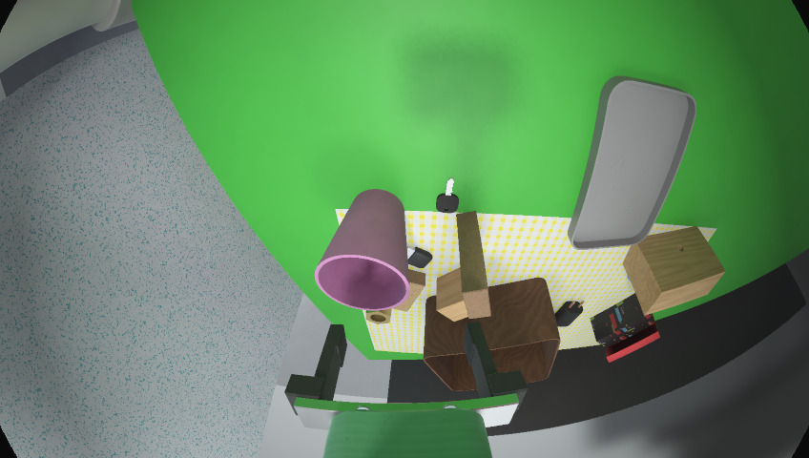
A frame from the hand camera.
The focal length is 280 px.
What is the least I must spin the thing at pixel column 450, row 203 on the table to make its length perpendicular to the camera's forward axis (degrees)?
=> around 88°
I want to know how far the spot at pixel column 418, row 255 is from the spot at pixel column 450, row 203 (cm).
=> around 7.9 centimeters
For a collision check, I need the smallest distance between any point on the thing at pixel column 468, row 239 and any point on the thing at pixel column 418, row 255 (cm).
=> around 3.9 centimeters
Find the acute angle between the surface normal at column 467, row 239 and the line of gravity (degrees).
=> around 90°
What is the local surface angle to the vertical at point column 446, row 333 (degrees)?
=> around 0°
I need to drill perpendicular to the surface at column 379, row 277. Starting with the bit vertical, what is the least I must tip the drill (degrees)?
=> around 83°
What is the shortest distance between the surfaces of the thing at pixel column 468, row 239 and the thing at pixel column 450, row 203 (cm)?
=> around 0.5 centimeters
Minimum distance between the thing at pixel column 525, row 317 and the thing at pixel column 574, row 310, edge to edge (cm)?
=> around 1.4 centimeters
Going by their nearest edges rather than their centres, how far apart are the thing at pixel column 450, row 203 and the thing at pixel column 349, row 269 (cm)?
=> around 3.2 centimeters
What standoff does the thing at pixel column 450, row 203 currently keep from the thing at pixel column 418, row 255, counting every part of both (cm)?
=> around 5.9 centimeters
